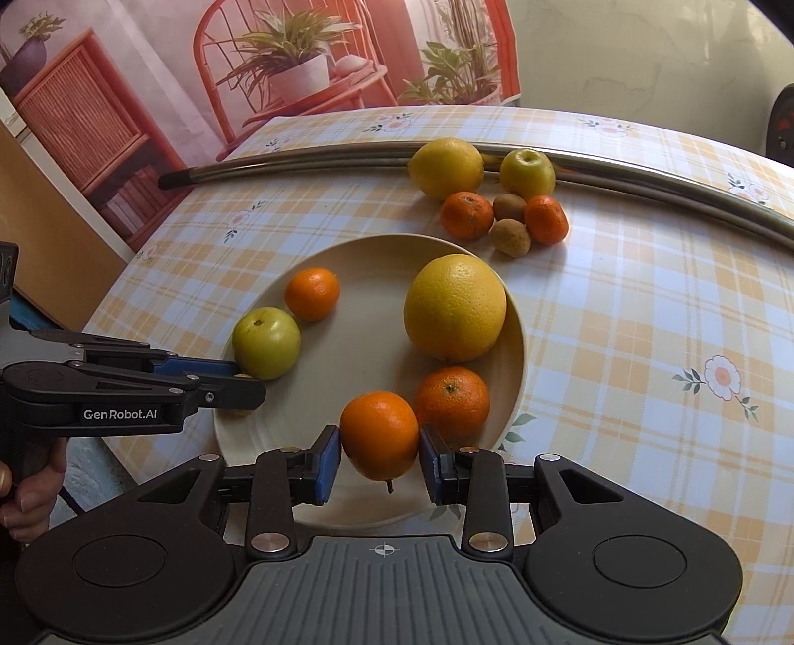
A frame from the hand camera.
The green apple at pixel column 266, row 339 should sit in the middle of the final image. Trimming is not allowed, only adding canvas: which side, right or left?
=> left
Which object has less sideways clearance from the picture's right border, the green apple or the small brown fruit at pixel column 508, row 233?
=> the small brown fruit
